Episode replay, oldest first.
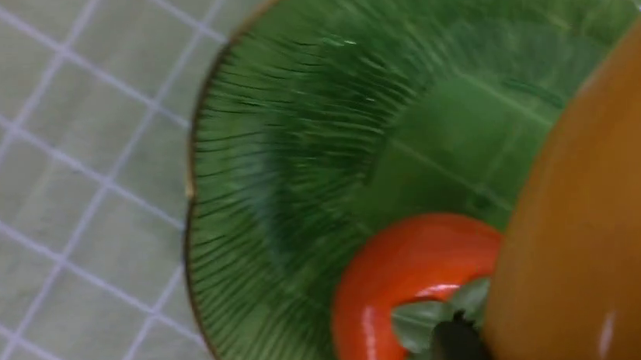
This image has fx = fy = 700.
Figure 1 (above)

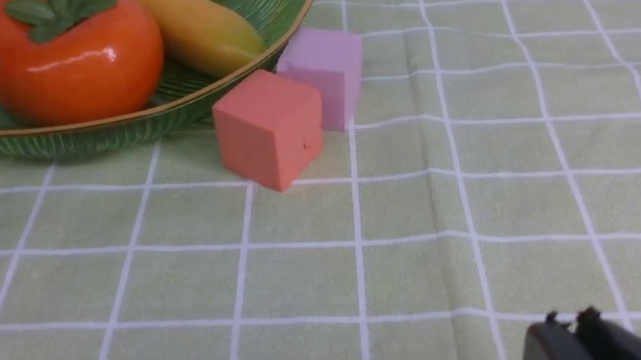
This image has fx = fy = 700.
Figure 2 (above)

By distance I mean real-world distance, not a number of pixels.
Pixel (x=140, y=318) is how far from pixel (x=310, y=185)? About 3.8 in.
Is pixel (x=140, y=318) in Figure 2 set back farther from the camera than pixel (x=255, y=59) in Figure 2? Nope.
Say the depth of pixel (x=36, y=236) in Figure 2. About 11.8 in.
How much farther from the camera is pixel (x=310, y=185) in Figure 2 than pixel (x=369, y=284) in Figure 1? 2.5 in.
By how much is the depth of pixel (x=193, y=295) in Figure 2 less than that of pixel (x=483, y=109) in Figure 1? 1.7 in.
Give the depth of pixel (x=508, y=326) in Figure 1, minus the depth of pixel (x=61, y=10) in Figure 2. -8.7 in.
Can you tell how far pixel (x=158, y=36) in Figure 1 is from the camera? About 12.5 in.
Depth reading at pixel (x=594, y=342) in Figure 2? About 4.0 in.
